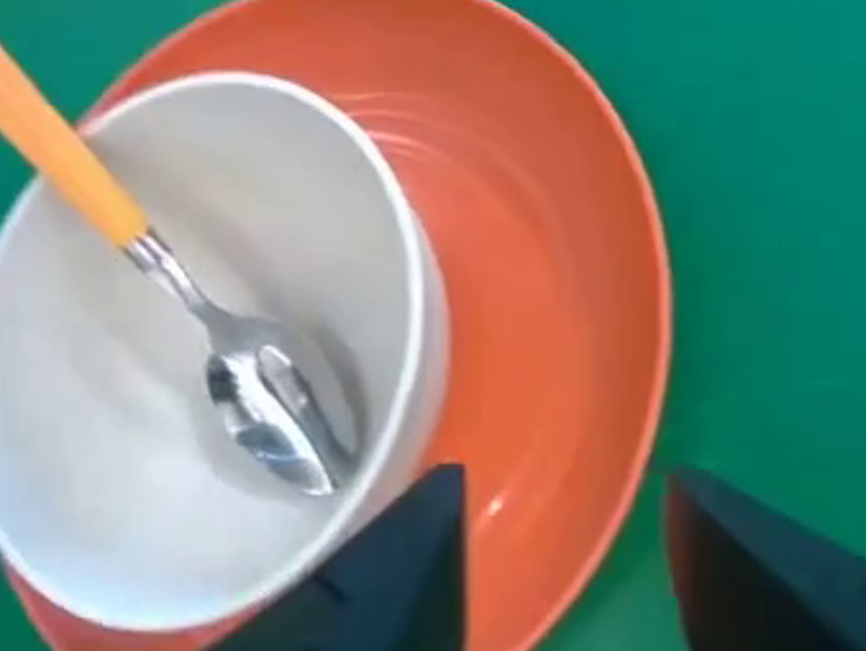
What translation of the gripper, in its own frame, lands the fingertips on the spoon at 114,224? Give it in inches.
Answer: left by 4.9, up by 0.3, forward by 5.6
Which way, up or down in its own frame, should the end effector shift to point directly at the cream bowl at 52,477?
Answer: down
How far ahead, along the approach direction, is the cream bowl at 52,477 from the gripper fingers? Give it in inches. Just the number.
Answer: 4.9
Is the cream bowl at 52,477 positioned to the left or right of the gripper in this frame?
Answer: left
